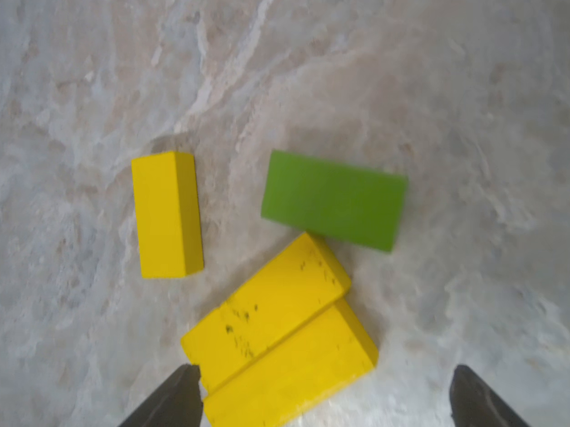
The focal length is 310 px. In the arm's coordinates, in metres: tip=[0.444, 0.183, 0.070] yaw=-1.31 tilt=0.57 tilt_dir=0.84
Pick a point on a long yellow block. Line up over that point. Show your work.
Long yellow block: at (327, 354)
Spot straight below the gripper: (352, 331)
Offset right in the picture ≈ -0.011 m
Offset up in the picture ≈ -0.010 m
Picture right, in the arm's axes = (cos(yaw), sin(yaw)) = (cos(-1.31), sin(-1.31)) = (0.258, -0.966)
Picture up, in the arm's axes = (-sin(yaw), cos(yaw)) = (0.966, 0.258)
Move = offset right × picture right + offset up × picture up = -0.011 × (0.258, -0.966) + (-0.010) × (0.966, 0.258) = (-0.012, 0.008) m
New position = tip + move = (0.444, 0.183) + (-0.012, 0.008) = (0.432, 0.191) m
Length of the move = √((-0.012)² + 0.008²) = 0.014 m
Lined up before the move (within 0.02 m)? 0.014 < 0.02, so yes
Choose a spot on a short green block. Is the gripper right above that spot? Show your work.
Short green block: at (342, 201)
Spot straight below the gripper: (352, 331)
Offset right in the picture ≈ -0.005 m
Offset up in the picture ≈ 0.052 m
Picture right, in the arm's axes = (cos(yaw), sin(yaw)) = (cos(-1.31), sin(-1.31)) = (0.258, -0.966)
Picture up, in the arm's axes = (-sin(yaw), cos(yaw)) = (0.966, 0.258)
Move = offset right × picture right + offset up × picture up = -0.005 × (0.258, -0.966) + 0.052 × (0.966, 0.258) = (0.049, 0.018) m
New position = tip + move = (0.444, 0.183) + (0.049, 0.018) = (0.493, 0.201) m
Length of the move = √(0.049² + 0.018²) = 0.052 m
Lined up (within 0.02 m)? 0.052 ≥ 0.02, so no
